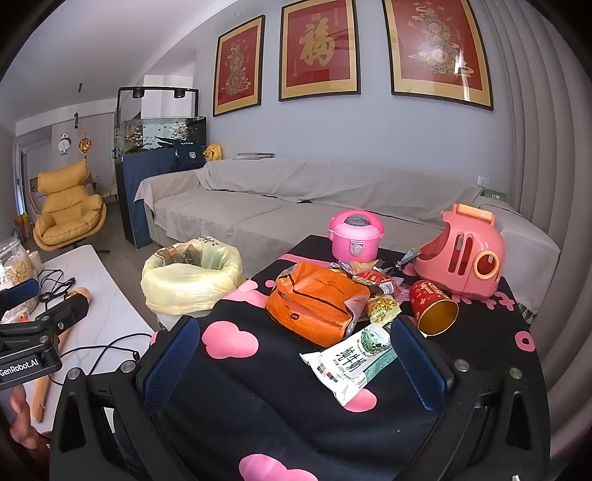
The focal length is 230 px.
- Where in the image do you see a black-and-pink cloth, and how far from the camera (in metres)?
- (x=259, y=400), 0.210m
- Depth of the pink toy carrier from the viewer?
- 0.340m
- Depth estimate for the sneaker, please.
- not in frame
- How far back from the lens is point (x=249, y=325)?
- 0.331m
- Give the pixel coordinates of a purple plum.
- purple plum not visible
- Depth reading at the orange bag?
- 0.306m
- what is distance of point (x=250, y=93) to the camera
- 1.699m
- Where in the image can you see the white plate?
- white plate not visible
